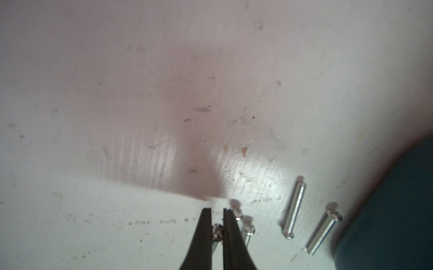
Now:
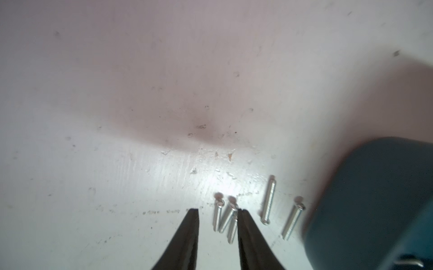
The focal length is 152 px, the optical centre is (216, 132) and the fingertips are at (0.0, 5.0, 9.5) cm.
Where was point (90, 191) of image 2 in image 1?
[55, 197]
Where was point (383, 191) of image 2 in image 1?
out of view
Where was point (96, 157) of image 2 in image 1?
[57, 153]
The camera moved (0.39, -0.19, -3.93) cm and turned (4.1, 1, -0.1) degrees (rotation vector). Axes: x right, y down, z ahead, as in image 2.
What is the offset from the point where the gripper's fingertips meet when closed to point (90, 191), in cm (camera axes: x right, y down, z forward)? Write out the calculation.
In image 1: (55, 197)
Lens distortion: small
Corrected for the turn = (55, 197) rotated by (-4.1, -1, 0.1) degrees = (43, 211)
Disparity in x = 43 - 90 = -47 px
Pixels from centre = 43 - 216 = -173 px
Depth = (focal length × move right - pixels from centre × move ahead) / disparity = (152 × 0.39 - (-173) × (-3.93)) / (-47) = (59.28 - 679.89) / (-47) = -620.61 / (-47) = 13.2 cm
Right of the camera ≈ -11.0 cm
Down from the camera ≈ 4.8 cm
Offset = (right, down, depth) - fingertips = (-11.0, 4.8, 13.2) - (0.0, 5.0, 9.5) = (-11.0, -0.2, 3.7) cm
Between the fingers? no
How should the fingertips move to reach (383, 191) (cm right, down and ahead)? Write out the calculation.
In image 1: out of view, so can't triangulate
Estimated depth ≈ 10.3 cm
Right of the camera ≈ 11.4 cm
Down from the camera ≈ 3.8 cm
Offset = (right, down, depth) - fingertips = (11.4, 3.8, 10.3) - (0.0, 5.0, 9.5) = (11.4, -1.2, 0.8) cm
Between the fingers? no
